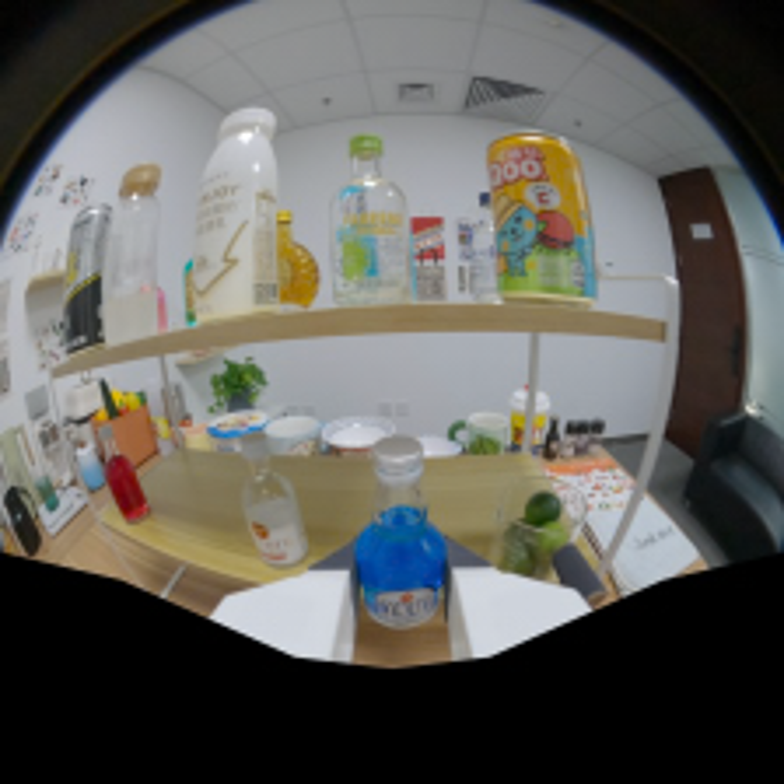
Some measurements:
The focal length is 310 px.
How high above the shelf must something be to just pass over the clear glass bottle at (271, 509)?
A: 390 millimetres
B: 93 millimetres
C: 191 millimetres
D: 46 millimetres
B: 93 millimetres
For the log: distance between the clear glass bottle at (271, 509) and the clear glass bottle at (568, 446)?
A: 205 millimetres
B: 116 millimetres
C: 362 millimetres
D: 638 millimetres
D: 638 millimetres
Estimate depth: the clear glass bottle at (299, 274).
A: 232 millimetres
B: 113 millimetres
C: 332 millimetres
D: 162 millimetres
A: 232 millimetres
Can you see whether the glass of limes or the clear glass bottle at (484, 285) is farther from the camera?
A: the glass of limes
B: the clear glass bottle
B: the clear glass bottle
